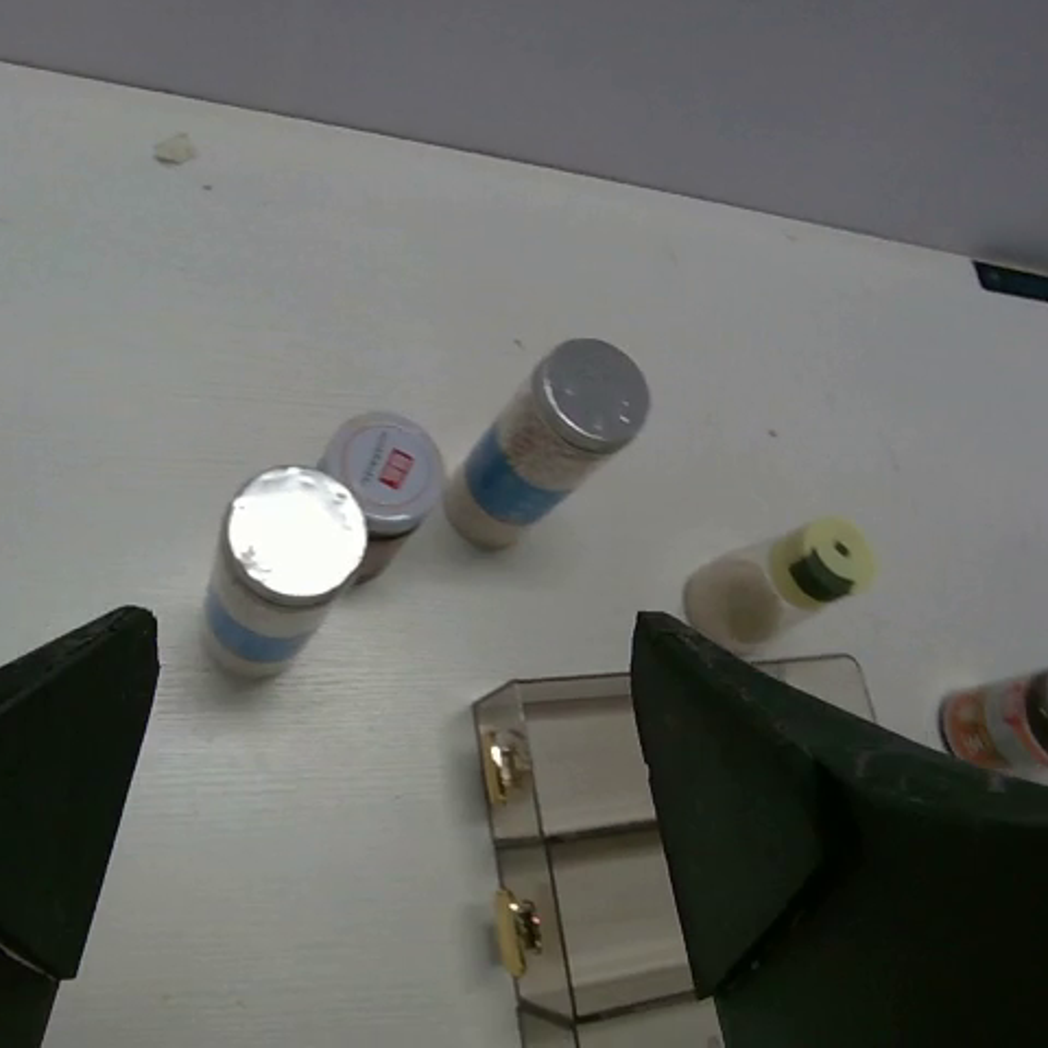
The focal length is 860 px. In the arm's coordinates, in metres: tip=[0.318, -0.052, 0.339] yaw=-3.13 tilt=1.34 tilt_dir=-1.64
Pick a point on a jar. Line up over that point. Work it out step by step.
Jar: pixel (579, 409)
Going straight down, the gripper lands at: (215, 827)
Error right in the picture ≈ 0.136 m
Error up in the picture ≈ 0.177 m
Picture right, in the arm's axes = (cos(yaw), sin(yaw)) = (cos(-3.13), sin(-3.13)) = (-1.000, -0.012)
Picture up, in the arm's axes = (-sin(yaw), cos(yaw)) = (0.012, -1.000)
Move = error right · picture right + error up · picture up = 0.136 · (-1.000, -0.012) + 0.177 · (0.012, -1.000) = (-0.134, -0.179) m
Goal = tip + move = (0.318, -0.052) + (-0.134, -0.179) = (0.184, -0.231) m
Length of the move = √((-0.134)² + (-0.179)²) = 0.224 m
Lined up to begin with (within 0.02 m)? 0.224 ≥ 0.02, so no
